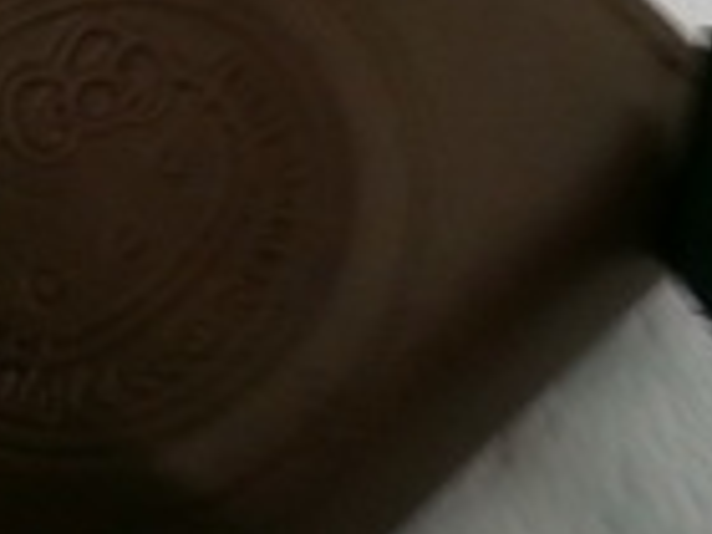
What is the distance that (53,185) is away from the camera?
108 mm

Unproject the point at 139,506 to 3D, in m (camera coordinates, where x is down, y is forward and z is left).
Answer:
(0.021, 0.098, 0.019)

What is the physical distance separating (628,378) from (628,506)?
13mm

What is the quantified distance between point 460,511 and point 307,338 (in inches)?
1.14

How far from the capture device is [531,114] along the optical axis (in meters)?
0.109

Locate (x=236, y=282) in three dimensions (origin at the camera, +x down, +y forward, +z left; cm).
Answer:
(0.1, 10.3, 1.1)

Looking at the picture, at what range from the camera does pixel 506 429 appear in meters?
0.116

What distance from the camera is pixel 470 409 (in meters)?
0.106

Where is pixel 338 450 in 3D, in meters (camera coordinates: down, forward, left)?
(0.016, 0.100, 0.002)

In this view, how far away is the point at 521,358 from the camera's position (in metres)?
0.107

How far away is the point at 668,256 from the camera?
110 millimetres

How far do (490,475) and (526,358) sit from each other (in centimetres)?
1.6

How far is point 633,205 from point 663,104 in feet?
0.035

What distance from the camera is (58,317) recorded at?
10.3cm

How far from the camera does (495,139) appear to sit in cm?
10.8

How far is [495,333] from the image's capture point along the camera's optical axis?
104 millimetres
